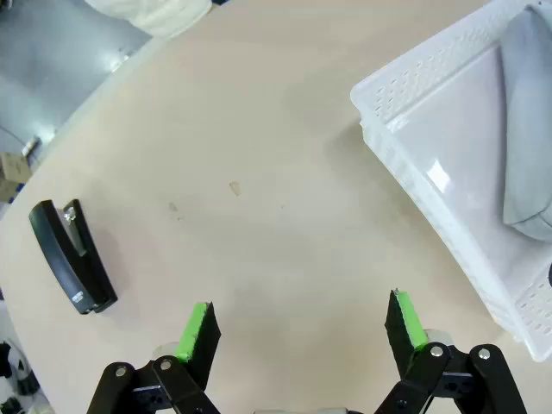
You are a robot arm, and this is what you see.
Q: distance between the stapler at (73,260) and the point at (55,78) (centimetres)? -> I'd say 118.9 cm.
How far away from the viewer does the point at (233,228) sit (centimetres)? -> Around 25.7 cm.
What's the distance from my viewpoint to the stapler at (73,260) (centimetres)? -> The stapler at (73,260) sits about 24.6 cm away.
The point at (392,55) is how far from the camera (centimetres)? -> About 24.9 cm.
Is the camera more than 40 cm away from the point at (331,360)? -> No
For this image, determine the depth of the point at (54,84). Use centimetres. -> 99.7 cm, roughly.
